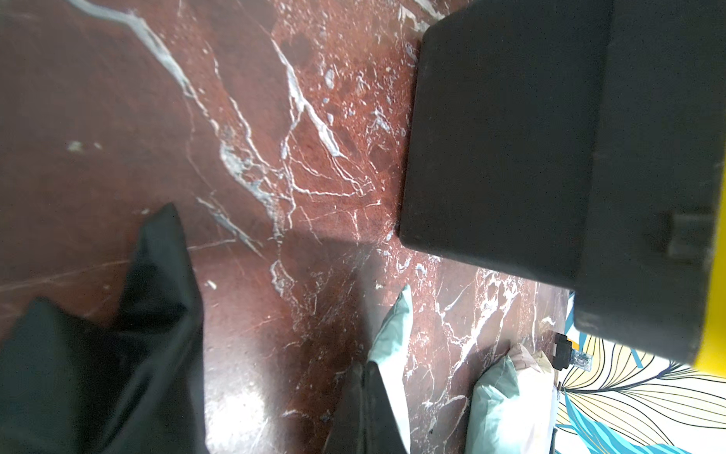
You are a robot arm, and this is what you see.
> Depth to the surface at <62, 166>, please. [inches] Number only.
3.1
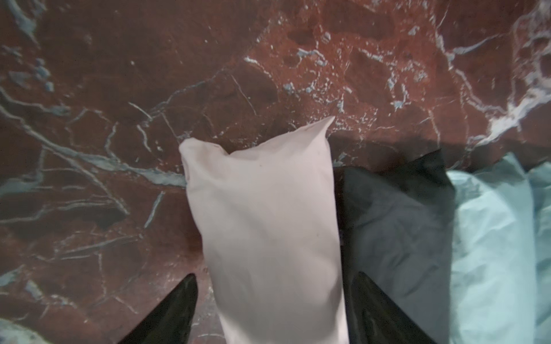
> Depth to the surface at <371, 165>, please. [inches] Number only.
5.4
